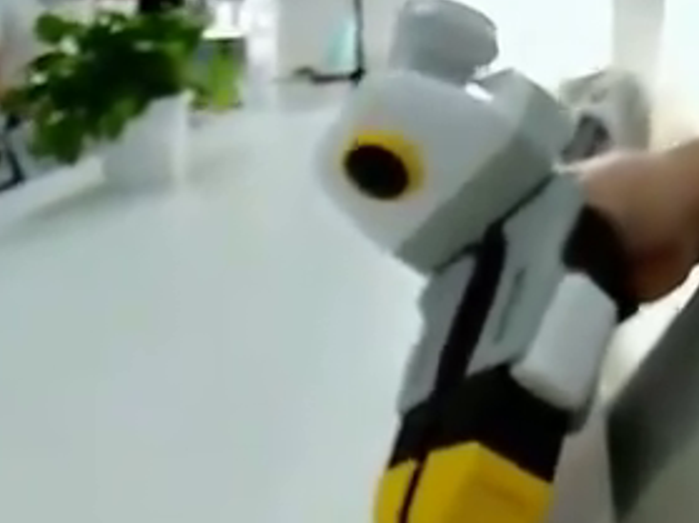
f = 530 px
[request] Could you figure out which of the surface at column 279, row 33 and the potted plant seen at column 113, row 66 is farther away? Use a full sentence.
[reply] Given the surface at column 279, row 33 and the potted plant seen at column 113, row 66, the farther one from the lens is the surface at column 279, row 33.
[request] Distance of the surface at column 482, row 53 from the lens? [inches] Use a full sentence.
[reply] In this image, the depth of the surface at column 482, row 53 is roughly 6.4 in.
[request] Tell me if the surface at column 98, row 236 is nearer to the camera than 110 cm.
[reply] yep
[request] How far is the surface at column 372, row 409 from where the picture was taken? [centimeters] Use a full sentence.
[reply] Relative to the camera, the surface at column 372, row 409 sits at a depth of 23.5 cm.
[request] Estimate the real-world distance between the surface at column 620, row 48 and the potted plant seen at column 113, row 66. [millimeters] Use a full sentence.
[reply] As the crow flies, the surface at column 620, row 48 to the potted plant seen at column 113, row 66 is 5001 mm.
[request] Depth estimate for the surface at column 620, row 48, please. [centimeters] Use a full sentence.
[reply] The surface at column 620, row 48 lies at roughly 437.5 cm from the camera.
